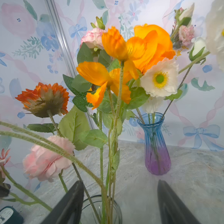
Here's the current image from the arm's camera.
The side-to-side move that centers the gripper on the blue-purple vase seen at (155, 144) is 139mm to the right.
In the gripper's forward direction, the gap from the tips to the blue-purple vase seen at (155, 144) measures 326mm.
